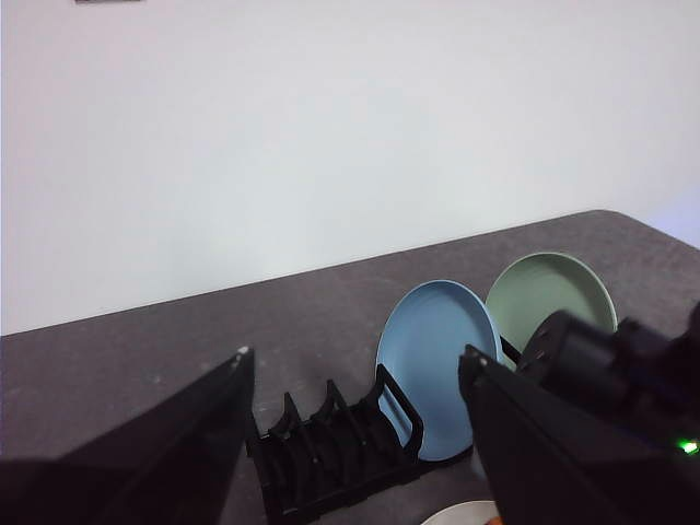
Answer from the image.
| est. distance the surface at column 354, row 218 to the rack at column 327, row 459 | 497 millimeters. |
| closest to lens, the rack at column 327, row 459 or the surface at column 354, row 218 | The rack at column 327, row 459. |
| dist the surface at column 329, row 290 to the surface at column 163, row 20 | 484 millimeters. |
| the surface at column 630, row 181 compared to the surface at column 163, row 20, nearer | The surface at column 163, row 20. |
